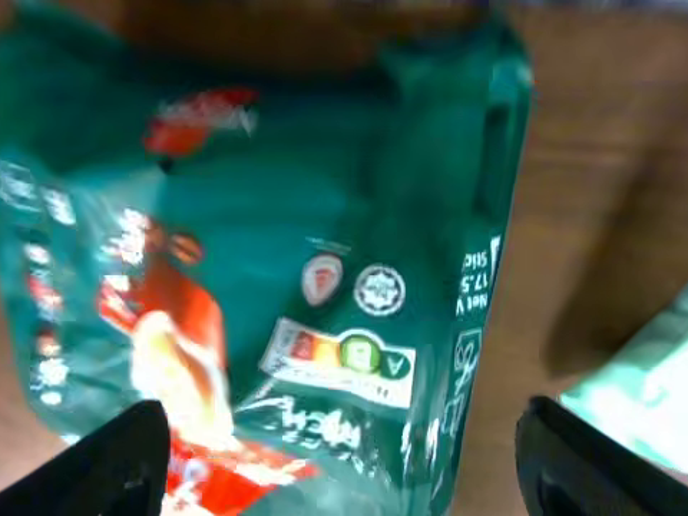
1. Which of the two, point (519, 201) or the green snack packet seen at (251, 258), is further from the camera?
Point (519, 201)
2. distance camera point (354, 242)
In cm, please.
12.5 centimetres
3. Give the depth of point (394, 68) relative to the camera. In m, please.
0.135 metres
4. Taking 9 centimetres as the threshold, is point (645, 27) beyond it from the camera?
Yes
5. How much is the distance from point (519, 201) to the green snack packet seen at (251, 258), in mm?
95 millimetres
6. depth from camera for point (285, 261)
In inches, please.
5.3 inches
